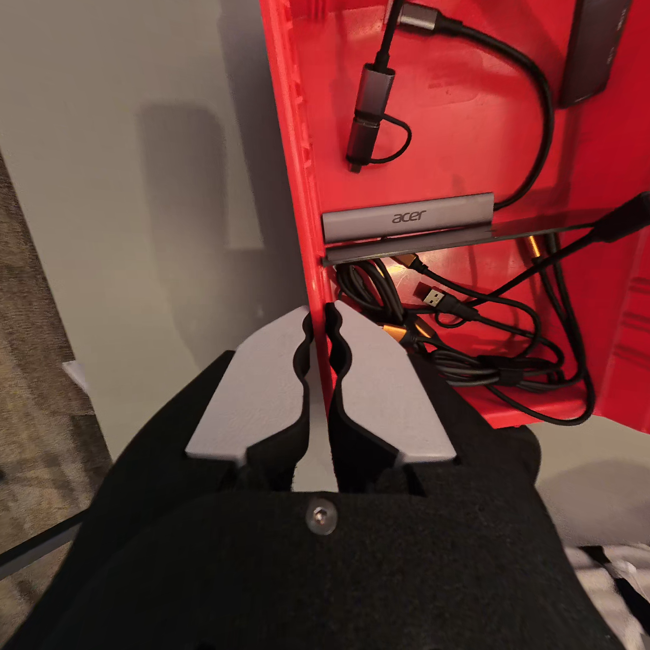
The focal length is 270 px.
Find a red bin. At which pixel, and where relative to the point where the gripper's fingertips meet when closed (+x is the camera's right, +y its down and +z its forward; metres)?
(299, 197), offset (-0.009, -0.040, -0.040)

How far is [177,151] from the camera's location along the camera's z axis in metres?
0.182

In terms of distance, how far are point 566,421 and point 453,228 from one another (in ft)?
0.526

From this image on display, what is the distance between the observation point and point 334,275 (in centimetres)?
19.7

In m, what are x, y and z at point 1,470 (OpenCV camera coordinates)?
(-1.388, 0.623, 1.170)

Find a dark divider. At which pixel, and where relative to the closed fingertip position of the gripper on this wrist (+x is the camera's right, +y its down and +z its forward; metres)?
(492, 237), offset (0.103, -0.045, 0.022)

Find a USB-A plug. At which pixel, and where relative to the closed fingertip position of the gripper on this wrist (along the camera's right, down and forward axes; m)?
[431, 297], offset (0.081, -0.012, 0.062)

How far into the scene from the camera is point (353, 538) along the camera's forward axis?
0.153 ft

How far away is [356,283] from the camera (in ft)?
0.624

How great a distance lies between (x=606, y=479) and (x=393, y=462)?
0.411 m

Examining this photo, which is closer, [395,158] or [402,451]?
[402,451]

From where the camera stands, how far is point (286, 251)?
0.683 ft

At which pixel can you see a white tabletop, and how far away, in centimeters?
(123, 176), 18.6 centimeters

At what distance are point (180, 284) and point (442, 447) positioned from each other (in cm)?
21.3

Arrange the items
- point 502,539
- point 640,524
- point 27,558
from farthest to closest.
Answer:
point 27,558
point 640,524
point 502,539

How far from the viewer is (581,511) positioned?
0.322m

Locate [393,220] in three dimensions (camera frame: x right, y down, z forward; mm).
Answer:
(46, -71, 186)

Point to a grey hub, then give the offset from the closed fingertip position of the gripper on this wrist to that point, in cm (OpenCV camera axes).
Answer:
(408, 219), offset (5.8, -6.3, 4.2)

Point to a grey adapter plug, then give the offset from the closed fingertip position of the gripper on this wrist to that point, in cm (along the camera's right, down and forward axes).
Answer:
(369, 112), offset (2.7, -11.2, 1.1)

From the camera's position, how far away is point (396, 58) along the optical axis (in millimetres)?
169

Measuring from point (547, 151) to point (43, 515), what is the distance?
6.814ft

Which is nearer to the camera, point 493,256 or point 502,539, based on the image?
point 502,539

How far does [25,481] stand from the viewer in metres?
1.198
